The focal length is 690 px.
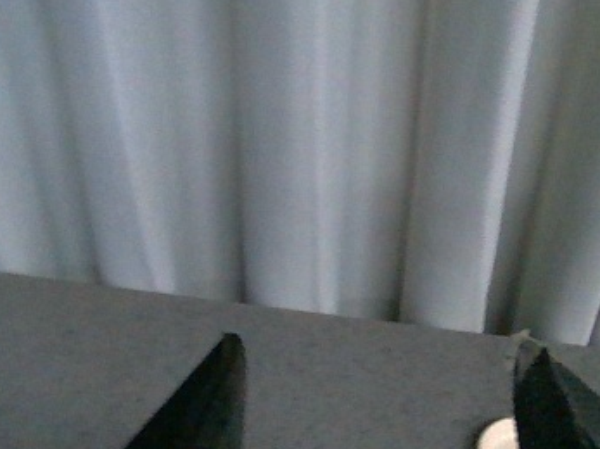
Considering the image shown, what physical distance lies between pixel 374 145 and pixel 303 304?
0.482 feet

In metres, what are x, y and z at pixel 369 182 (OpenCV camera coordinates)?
(0.054, -0.033, 0.537)

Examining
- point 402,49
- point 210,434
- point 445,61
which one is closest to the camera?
point 210,434

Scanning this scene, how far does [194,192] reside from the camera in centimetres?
56.2

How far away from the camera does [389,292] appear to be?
58.8 centimetres

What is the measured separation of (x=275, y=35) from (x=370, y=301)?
25.2cm

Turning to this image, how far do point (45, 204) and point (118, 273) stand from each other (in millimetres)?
86

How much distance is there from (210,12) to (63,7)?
97 mm

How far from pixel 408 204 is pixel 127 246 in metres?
0.23

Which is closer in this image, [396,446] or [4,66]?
[396,446]

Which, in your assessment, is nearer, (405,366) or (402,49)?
(402,49)

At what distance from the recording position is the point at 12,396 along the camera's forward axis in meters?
0.48

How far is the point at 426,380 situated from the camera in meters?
0.51

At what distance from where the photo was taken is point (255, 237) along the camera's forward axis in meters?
0.55

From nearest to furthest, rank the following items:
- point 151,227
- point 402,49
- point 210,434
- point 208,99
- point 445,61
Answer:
point 210,434
point 445,61
point 402,49
point 208,99
point 151,227

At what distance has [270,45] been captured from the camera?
0.45 metres

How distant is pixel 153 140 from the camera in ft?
1.71

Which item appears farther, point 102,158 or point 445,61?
point 102,158

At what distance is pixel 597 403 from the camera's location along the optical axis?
0.08m

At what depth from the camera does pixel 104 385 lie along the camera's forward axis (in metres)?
0.49

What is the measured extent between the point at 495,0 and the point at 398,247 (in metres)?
0.22

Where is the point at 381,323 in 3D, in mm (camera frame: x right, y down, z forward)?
(67, 81, 567)

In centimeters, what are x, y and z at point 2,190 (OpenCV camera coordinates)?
(-24.4, -2.8, 57.0)
